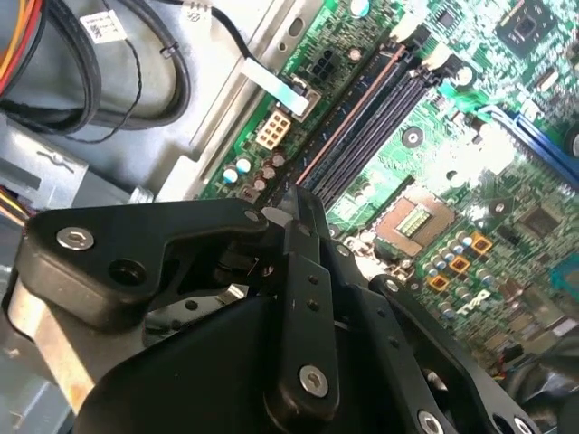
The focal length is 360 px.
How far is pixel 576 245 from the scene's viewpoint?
232mm

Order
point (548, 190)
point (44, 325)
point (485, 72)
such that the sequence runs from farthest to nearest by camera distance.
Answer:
point (548, 190)
point (485, 72)
point (44, 325)

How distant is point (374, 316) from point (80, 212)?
7.0 cm

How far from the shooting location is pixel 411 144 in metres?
0.20

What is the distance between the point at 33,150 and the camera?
158 millimetres

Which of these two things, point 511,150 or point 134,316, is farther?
point 511,150

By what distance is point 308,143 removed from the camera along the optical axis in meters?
0.19

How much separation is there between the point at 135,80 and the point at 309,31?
0.10 metres

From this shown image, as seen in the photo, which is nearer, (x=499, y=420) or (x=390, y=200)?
(x=499, y=420)

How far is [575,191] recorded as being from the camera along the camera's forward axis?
21.2 centimetres

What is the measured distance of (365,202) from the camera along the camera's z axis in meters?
0.22

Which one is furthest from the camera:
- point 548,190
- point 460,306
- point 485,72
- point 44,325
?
point 460,306

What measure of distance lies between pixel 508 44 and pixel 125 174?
0.737ft

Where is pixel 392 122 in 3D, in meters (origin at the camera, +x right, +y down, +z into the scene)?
(0.055, -0.050, 0.189)

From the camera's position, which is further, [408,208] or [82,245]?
[408,208]

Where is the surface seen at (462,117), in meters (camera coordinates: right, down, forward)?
(0.094, -0.053, 0.192)

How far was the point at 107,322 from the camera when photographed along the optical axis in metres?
0.06

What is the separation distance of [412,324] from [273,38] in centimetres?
15.5

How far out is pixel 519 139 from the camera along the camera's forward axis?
0.20 meters

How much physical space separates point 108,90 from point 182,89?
4.4 cm

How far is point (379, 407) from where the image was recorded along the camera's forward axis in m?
0.07

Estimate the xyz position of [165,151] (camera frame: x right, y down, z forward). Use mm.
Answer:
(-75, -39, 216)

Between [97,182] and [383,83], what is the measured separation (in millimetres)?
169
